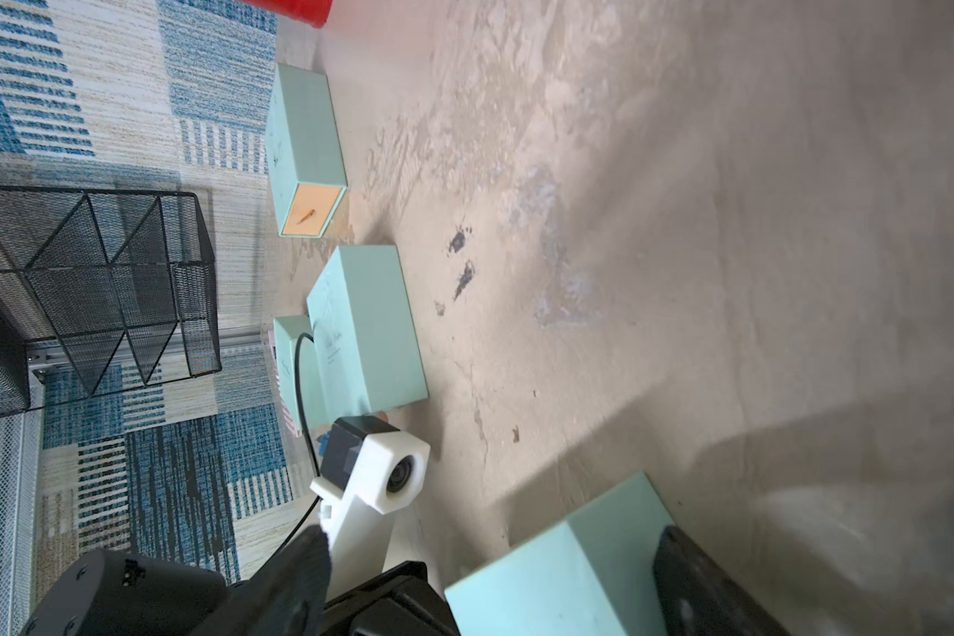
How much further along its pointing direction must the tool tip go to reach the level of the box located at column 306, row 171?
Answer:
Approximately 235 millimeters.
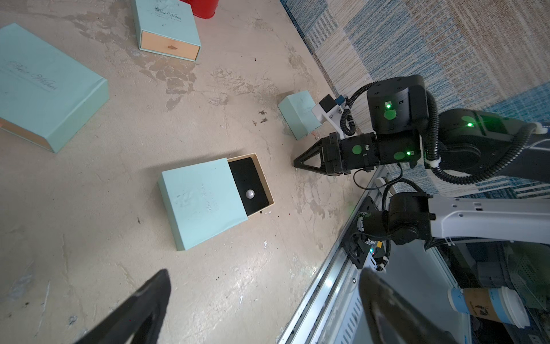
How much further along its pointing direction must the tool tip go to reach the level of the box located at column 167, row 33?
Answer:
Approximately 293 millimeters.
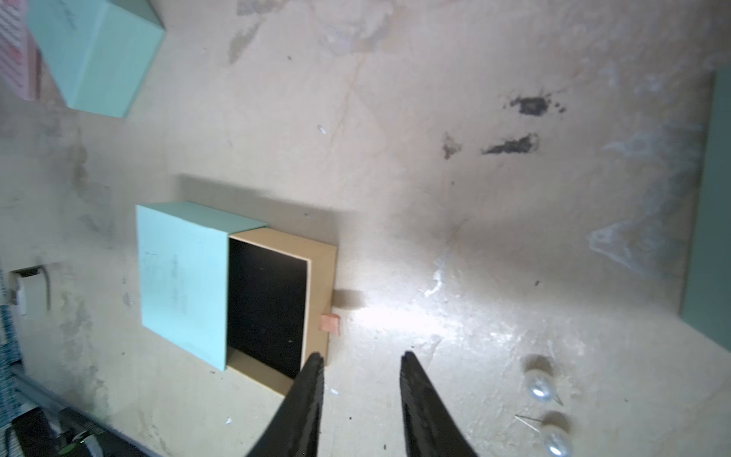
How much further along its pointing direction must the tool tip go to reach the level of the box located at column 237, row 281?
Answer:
Approximately 77 millimeters.
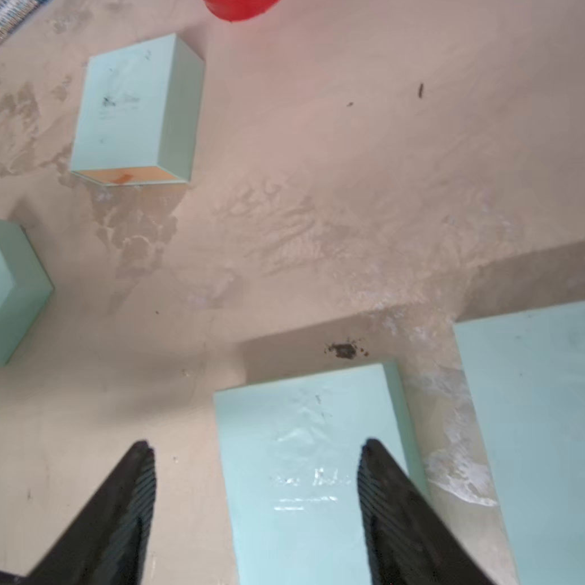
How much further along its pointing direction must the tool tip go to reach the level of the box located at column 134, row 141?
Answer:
Approximately 215 millimeters.
